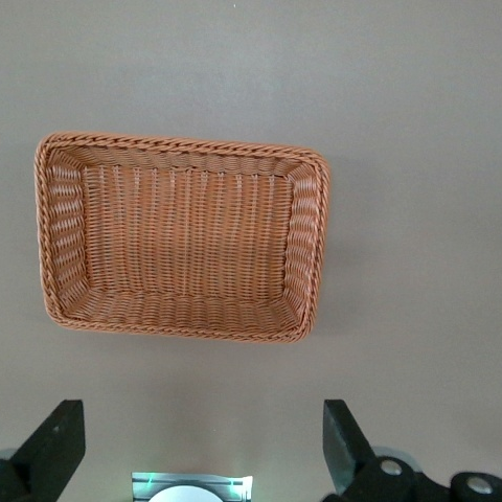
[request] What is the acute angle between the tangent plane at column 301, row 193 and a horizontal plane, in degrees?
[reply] 68
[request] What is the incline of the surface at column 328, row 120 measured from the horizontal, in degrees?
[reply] 0
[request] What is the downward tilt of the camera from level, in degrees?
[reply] 76
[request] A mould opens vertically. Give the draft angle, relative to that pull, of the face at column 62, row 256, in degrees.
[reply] 20
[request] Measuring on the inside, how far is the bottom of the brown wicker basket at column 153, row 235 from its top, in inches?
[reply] 2.5
